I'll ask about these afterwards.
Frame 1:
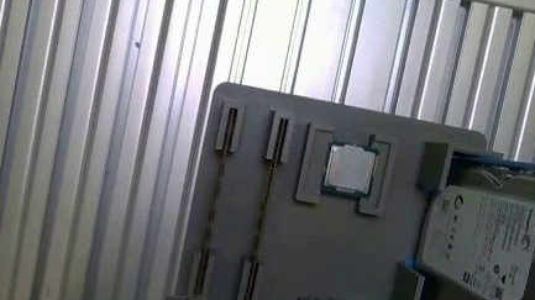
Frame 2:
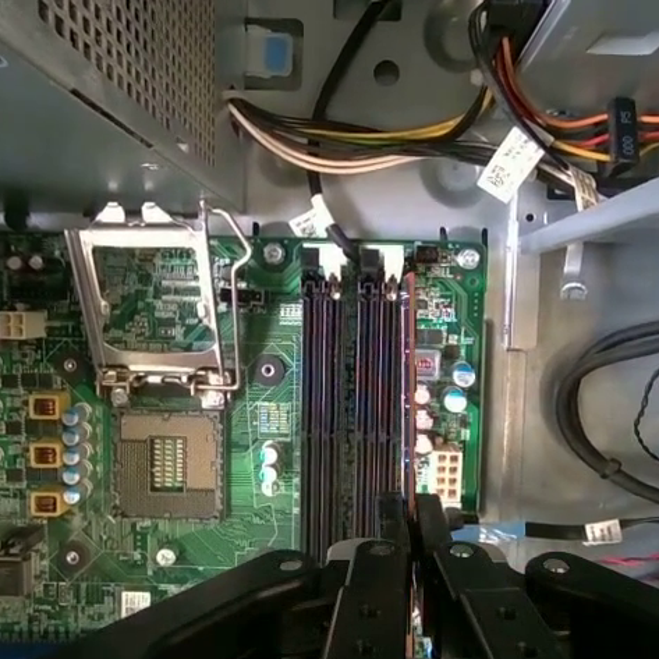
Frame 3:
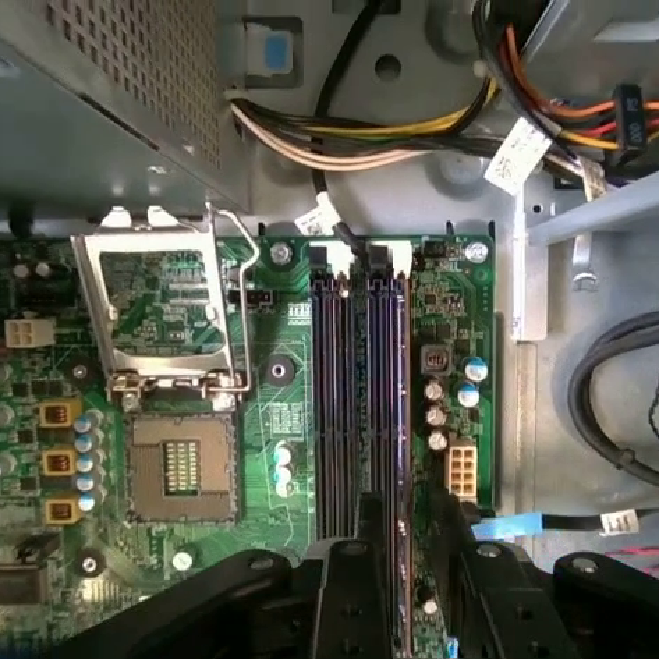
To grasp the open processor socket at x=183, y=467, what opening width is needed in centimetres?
About 4.0 centimeters

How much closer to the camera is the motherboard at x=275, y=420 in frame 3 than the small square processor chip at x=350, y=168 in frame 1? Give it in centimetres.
14.0 centimeters

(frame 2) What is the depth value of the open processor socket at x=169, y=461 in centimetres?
About 20.9 centimeters

